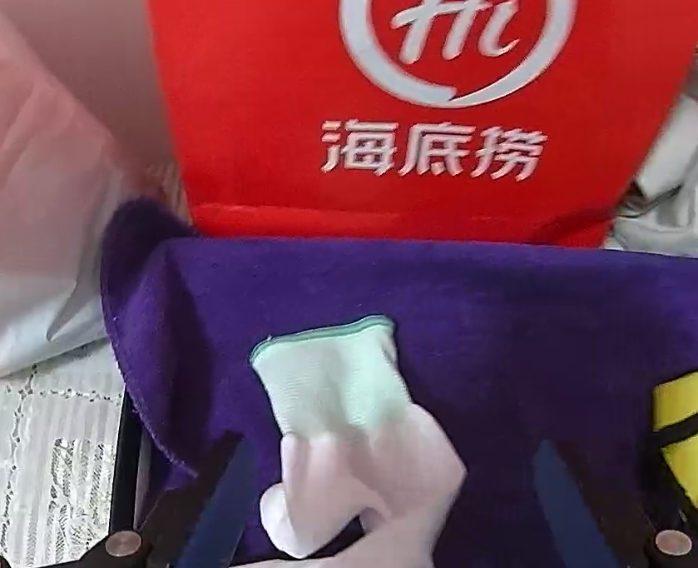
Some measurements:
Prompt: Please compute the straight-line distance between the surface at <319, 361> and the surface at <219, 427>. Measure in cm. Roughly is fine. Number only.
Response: 5

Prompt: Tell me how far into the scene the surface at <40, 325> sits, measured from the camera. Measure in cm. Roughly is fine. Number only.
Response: 20

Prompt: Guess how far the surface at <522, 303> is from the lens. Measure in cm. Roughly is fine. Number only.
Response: 26

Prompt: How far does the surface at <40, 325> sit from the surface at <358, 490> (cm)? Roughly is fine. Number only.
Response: 16

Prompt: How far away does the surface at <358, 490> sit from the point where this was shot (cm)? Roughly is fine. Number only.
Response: 17

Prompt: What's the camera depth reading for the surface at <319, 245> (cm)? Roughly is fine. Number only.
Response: 25

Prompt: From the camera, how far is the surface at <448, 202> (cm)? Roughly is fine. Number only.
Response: 24

